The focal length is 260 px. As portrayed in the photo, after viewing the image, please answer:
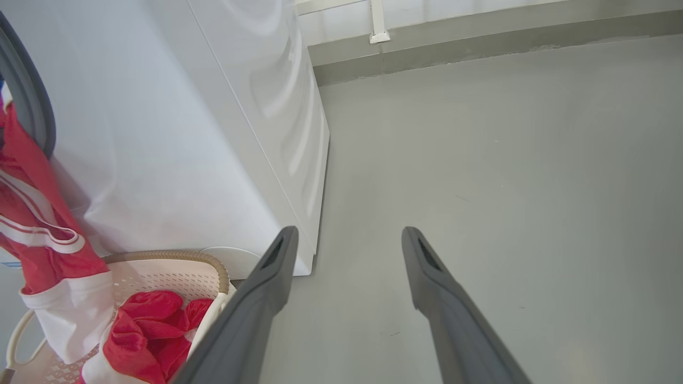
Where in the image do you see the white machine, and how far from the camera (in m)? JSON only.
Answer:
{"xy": [160, 133], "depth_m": 0.230}

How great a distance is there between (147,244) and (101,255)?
0.106m

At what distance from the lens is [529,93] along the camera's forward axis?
692mm

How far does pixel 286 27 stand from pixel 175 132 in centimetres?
31.8

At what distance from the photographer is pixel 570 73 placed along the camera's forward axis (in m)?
0.714

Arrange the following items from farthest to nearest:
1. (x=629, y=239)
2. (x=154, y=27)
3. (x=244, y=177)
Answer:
(x=629, y=239)
(x=244, y=177)
(x=154, y=27)

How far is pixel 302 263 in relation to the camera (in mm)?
402

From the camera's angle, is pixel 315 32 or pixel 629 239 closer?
pixel 629 239

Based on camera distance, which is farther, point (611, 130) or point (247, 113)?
point (611, 130)

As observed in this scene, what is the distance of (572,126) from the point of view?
578 millimetres

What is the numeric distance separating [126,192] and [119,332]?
18.7cm

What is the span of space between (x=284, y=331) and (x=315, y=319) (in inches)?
2.01

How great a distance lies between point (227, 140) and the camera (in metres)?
0.235

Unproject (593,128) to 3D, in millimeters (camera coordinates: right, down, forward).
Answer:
(562, -187, 562)

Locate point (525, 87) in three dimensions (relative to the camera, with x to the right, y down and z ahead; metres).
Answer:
(0.515, -0.349, 0.716)

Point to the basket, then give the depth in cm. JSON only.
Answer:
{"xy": [176, 256], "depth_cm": 37.1}

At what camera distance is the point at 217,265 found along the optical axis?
1.109 ft

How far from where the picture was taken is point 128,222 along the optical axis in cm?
33.6

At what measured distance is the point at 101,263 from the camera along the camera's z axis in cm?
36.3
